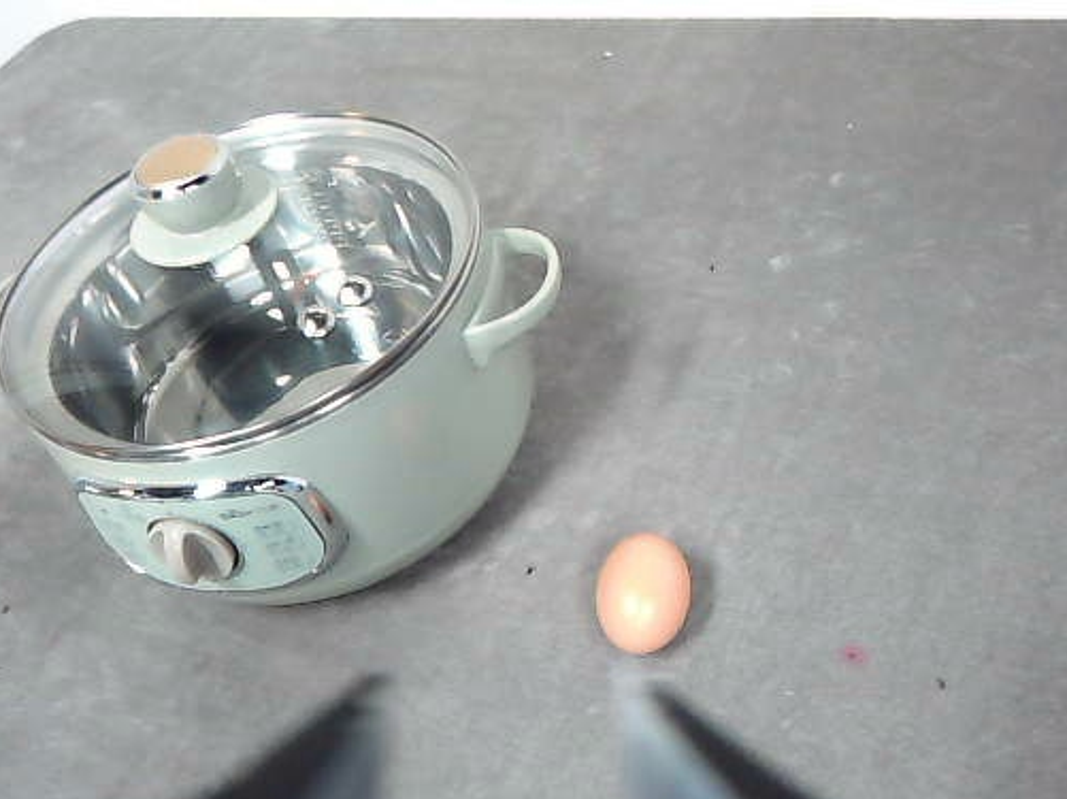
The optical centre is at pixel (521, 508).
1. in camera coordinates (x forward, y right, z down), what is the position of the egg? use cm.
(42.2, 5.4, 3.8)
